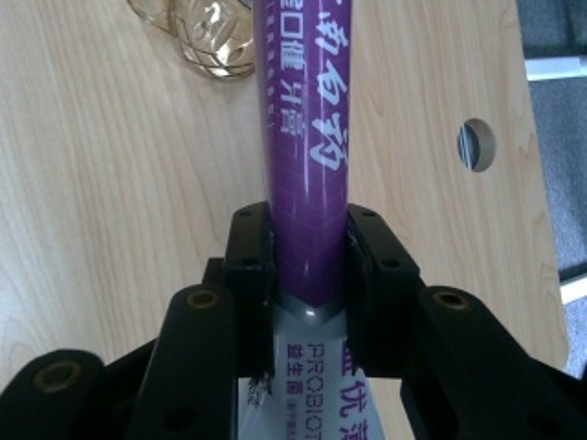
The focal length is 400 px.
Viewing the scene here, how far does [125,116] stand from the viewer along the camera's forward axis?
0.243 m

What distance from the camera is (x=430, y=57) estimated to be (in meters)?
0.357

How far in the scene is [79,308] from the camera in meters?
0.231

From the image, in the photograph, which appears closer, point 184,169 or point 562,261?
point 184,169

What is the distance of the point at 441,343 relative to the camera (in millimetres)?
64

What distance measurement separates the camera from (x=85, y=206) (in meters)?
0.233

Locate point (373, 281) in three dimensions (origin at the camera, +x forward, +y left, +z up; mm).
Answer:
(78, -15, -12)

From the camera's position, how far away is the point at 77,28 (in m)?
0.231

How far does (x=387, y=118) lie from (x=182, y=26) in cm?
18.0

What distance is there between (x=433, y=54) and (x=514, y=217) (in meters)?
0.176

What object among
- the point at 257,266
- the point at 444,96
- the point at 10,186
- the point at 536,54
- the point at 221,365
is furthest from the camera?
the point at 536,54

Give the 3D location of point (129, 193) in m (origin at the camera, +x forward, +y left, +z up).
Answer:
(0.244, 0.104, 0.017)

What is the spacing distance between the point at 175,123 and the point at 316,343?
211mm

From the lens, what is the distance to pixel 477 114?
0.383 metres

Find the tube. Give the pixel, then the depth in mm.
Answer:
[307, 138], 82 mm

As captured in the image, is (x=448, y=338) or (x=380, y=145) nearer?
(x=448, y=338)

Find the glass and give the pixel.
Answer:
(197, 32)

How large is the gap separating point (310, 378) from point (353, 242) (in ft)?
0.101

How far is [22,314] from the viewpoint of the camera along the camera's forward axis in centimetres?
21.7
